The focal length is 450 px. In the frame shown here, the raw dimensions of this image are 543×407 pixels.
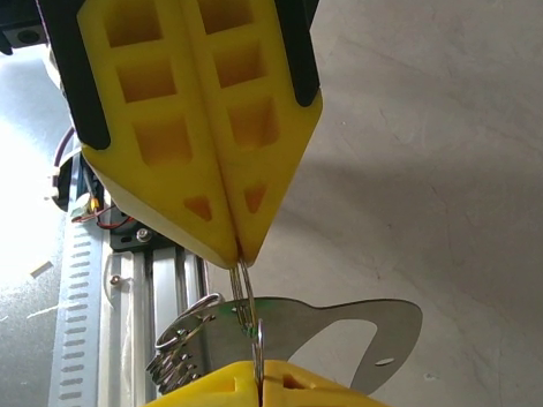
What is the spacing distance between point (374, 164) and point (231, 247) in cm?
39.4

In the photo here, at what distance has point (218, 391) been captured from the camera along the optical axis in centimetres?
7.8

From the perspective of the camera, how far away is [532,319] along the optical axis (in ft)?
1.208

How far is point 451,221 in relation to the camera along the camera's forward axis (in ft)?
1.390

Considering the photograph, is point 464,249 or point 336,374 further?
point 464,249

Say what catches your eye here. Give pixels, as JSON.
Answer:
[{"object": "silvery keyring", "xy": [183, 349]}]

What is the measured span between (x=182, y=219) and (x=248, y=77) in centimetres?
3.3

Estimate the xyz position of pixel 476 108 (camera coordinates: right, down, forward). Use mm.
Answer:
(222, -102, 501)

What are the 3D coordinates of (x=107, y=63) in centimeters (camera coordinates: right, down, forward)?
(-3.1, -2.6, 8.4)

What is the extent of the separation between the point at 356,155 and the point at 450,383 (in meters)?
0.233

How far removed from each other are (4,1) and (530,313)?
40.6 cm

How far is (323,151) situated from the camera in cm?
48.1

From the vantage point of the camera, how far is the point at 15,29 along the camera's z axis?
0.117 meters

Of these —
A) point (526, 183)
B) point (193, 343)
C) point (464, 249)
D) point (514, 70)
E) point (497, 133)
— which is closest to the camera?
point (193, 343)

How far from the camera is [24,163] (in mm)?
498

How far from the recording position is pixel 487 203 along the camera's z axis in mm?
433

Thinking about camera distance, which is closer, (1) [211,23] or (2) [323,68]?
(1) [211,23]

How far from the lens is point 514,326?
14.38 inches
